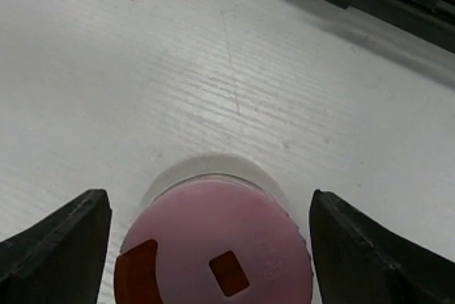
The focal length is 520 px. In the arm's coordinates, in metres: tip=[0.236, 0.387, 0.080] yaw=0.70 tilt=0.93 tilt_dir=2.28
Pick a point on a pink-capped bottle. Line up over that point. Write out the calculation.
Pink-capped bottle: at (212, 290)
Spot straight below the gripper: (207, 202)
Gap right in the picture ≈ 0.002 m
Gap up in the picture ≈ -0.019 m
Picture right, in the arm's axes = (cos(yaw), sin(yaw)) = (cos(0.70), sin(0.70)) = (0.765, 0.644)
Picture up, in the arm's axes = (-sin(yaw), cos(yaw)) = (-0.644, 0.765)
Move = gap right × picture right + gap up × picture up = 0.002 × (0.765, 0.644) + (-0.019) × (-0.644, 0.765) = (0.014, -0.013) m
Goal = tip + move = (0.236, 0.387) + (0.014, -0.013) = (0.250, 0.374) m
Length of the move = √(0.014² + (-0.013)²) = 0.019 m
Lined up to begin with (within 0.02 m)? 0.019 < 0.02, so yes
